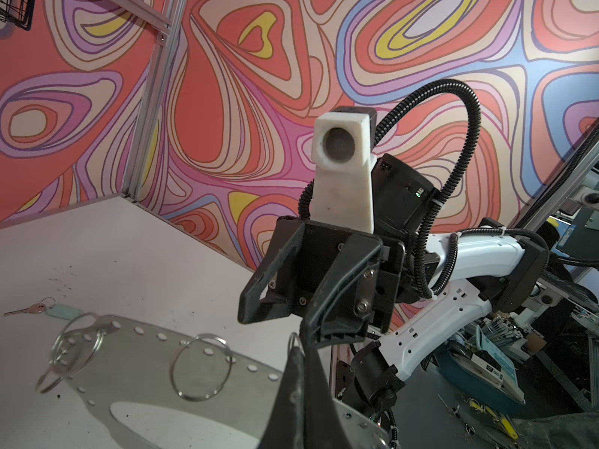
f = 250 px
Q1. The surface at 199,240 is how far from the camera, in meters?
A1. 0.820 m

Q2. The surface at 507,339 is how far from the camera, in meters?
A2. 0.818 m

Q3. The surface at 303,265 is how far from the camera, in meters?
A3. 0.194 m

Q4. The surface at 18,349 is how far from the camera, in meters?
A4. 0.353 m

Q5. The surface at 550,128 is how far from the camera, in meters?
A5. 0.572 m

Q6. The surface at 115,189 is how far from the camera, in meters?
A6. 0.758 m

